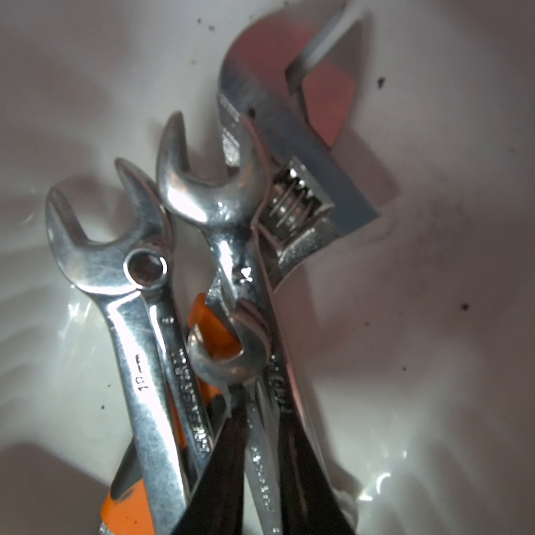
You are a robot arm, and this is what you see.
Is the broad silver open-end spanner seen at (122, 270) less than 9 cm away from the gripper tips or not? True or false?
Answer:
true
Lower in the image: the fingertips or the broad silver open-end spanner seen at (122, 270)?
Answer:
the fingertips
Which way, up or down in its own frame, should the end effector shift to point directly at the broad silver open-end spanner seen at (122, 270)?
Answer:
up
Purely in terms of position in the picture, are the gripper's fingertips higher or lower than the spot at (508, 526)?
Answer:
higher
